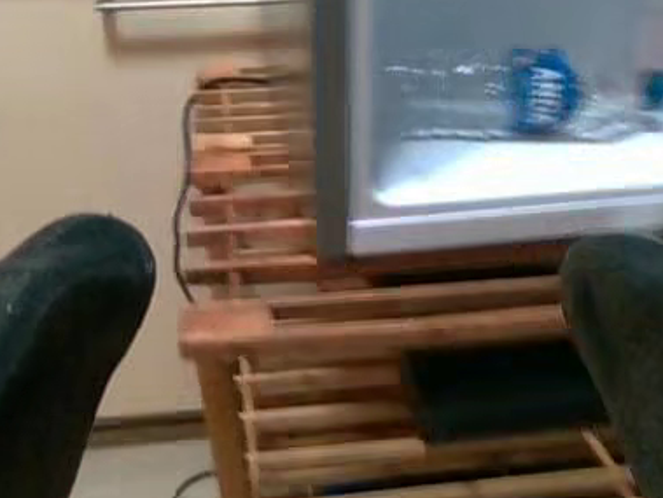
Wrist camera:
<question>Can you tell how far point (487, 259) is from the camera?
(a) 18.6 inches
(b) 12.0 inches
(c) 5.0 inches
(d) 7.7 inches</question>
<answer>a</answer>
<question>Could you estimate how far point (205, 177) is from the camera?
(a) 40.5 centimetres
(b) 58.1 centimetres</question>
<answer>b</answer>
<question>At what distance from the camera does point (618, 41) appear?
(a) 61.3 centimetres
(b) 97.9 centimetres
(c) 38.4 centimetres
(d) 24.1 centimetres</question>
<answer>a</answer>
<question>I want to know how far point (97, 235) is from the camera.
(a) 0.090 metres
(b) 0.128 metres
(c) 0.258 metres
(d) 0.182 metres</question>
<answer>a</answer>
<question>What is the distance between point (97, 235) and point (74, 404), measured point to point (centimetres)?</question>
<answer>2.2 centimetres</answer>
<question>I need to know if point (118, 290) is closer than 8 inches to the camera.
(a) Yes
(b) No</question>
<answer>a</answer>
